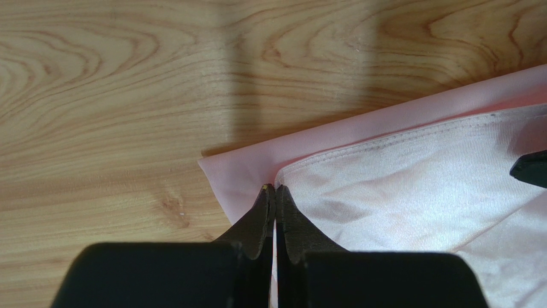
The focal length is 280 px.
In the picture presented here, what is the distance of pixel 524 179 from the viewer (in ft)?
0.43

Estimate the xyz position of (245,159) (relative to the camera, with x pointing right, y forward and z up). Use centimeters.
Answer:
(-1.7, 15.4, -0.1)

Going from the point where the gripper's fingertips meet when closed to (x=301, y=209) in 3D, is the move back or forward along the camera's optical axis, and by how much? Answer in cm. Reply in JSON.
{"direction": "forward", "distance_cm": 2.1}

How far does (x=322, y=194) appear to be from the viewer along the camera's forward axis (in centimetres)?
16.5

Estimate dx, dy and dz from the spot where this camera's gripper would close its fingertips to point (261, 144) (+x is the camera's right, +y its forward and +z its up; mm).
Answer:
(-8, 3, 25)

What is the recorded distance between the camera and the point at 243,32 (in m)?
0.13

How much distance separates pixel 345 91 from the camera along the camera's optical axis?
0.14 metres

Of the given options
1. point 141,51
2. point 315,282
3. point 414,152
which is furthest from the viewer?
point 414,152

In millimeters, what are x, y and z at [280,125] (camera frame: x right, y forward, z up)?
(2, 150, 17)

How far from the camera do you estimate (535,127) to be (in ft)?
0.47

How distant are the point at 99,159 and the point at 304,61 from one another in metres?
0.13

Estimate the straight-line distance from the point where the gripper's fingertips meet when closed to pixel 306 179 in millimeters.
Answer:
20

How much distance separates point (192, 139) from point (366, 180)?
0.330 ft

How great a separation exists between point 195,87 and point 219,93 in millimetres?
12

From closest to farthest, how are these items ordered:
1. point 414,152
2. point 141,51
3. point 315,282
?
point 315,282 < point 141,51 < point 414,152

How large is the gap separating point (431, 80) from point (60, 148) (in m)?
0.20

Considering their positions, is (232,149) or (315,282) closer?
(315,282)

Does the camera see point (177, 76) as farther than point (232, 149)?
No

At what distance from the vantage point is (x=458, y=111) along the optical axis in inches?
5.58

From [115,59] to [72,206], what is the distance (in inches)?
4.07

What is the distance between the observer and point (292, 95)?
142mm

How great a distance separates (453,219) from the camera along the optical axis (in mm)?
176

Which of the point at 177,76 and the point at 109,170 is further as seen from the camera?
the point at 109,170

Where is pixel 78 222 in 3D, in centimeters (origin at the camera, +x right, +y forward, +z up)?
(-13.1, 18.1, -4.3)

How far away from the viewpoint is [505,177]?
0.522 feet

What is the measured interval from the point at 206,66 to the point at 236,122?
0.03 meters

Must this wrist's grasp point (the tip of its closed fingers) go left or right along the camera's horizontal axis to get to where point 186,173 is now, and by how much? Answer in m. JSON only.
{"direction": "left", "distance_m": 0.053}
